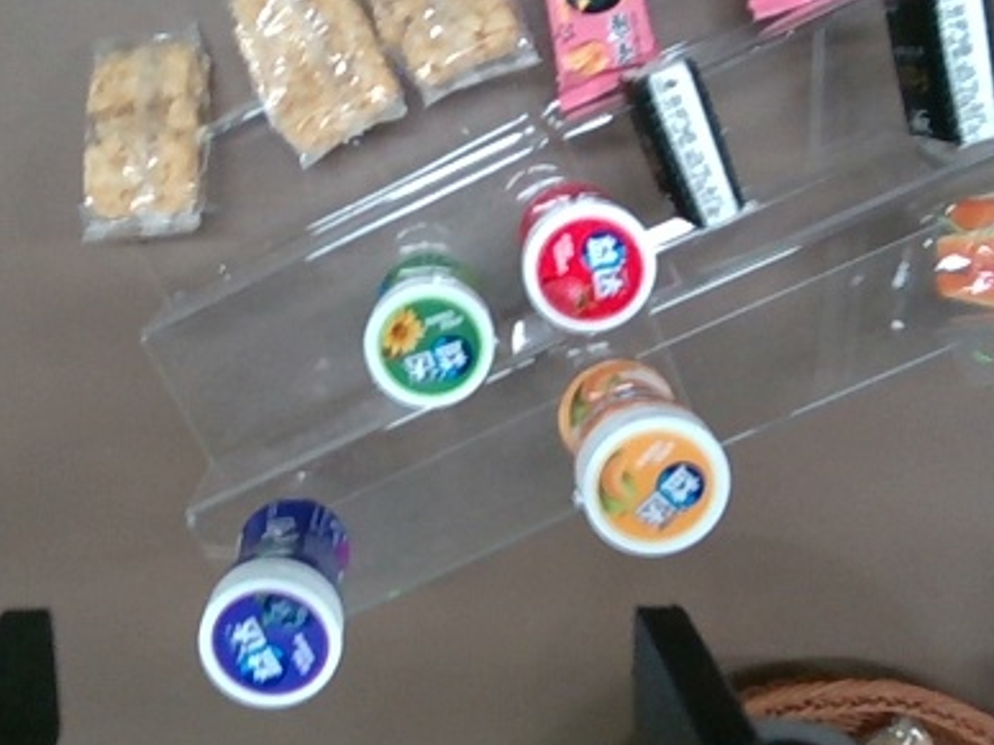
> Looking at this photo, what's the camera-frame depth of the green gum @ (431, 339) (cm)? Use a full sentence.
The camera is separated from the green gum @ (431, 339) by 42.0 cm.
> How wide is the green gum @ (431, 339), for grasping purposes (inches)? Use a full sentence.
In reality, the green gum @ (431, 339) is 2.2 in wide.
